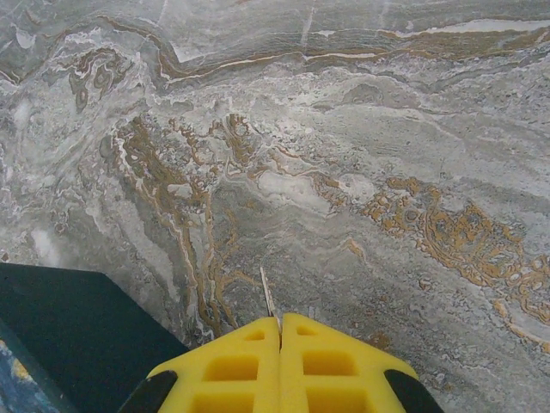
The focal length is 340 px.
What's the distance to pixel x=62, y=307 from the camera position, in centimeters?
around 12.3 centimeters
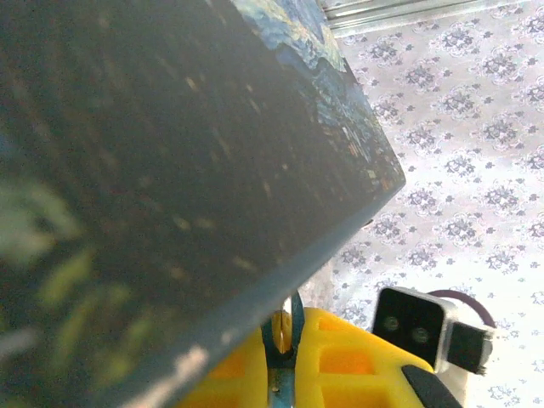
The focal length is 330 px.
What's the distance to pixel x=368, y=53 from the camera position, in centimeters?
around 66.5 centimeters
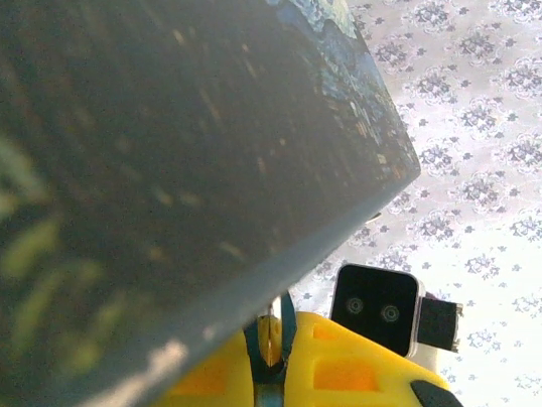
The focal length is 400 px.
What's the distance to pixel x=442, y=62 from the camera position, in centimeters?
around 63.3 centimeters
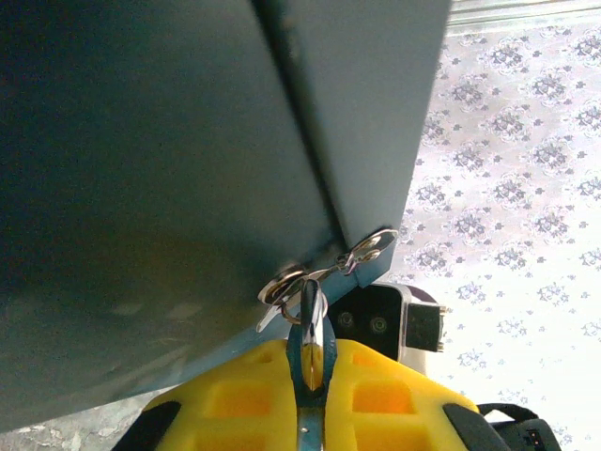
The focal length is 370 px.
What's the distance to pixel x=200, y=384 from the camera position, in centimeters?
around 7.0 centimeters
